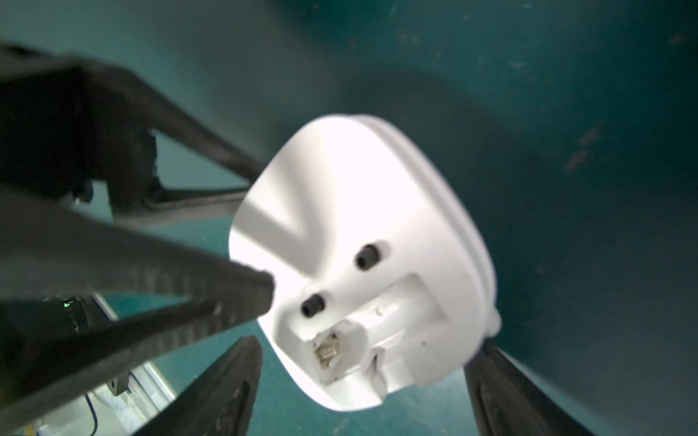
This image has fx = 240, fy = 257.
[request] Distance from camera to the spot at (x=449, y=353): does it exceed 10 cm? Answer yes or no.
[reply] No
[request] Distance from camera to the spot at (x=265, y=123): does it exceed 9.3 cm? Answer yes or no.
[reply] Yes
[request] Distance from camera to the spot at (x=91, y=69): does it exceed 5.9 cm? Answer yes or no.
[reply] Yes
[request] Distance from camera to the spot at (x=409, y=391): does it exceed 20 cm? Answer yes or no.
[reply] No
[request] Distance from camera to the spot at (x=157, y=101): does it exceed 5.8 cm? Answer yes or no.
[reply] Yes
